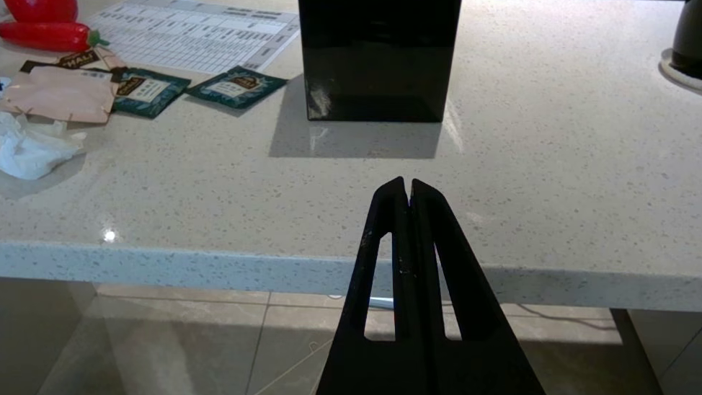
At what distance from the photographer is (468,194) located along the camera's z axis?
0.384 metres

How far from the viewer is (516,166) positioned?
415 mm

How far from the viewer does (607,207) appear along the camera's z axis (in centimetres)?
37.1

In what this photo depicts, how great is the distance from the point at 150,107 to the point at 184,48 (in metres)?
0.159

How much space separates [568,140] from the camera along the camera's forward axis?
446 millimetres

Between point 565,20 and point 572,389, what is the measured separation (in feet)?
2.884

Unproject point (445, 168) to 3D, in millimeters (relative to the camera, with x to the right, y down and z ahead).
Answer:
(83, -25, 413)

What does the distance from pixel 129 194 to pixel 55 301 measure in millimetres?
1041

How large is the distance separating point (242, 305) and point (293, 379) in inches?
10.96

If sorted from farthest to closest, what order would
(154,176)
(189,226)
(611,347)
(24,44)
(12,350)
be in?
(611,347) → (12,350) → (24,44) → (154,176) → (189,226)

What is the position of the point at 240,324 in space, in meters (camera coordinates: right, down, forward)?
(-0.301, 0.349, 1.291)

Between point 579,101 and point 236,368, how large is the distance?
3.346ft

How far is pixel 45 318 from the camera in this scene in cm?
118.1

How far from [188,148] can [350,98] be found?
15.5cm

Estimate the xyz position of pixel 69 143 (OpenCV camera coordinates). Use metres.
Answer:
(-0.231, -0.045, 0.400)

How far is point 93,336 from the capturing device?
49.82 inches

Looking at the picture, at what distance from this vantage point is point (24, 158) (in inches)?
15.22

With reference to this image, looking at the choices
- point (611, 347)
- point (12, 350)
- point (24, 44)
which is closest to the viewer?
point (24, 44)

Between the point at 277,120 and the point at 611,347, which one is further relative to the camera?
the point at 611,347

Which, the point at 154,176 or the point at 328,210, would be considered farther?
the point at 154,176

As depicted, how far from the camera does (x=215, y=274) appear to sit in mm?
344

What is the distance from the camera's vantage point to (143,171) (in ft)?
1.342

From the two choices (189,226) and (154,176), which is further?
(154,176)
